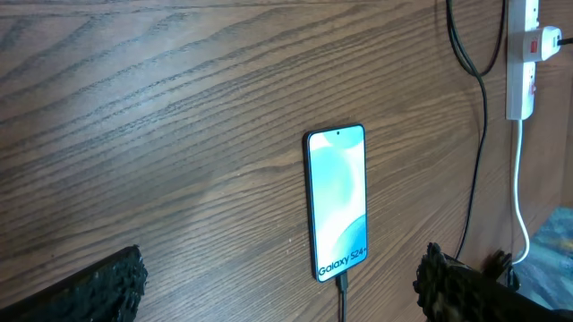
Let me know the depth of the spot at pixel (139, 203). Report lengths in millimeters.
Maybe 198 mm.
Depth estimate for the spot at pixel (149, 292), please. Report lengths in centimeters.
Around 21.0 cm.
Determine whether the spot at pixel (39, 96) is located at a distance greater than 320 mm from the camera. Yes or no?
No.
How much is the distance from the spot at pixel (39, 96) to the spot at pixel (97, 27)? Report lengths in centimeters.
I get 5.2 cm.
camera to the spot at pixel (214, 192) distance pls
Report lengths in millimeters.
Somewhere near 229 mm.
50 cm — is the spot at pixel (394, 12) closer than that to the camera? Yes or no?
Yes.
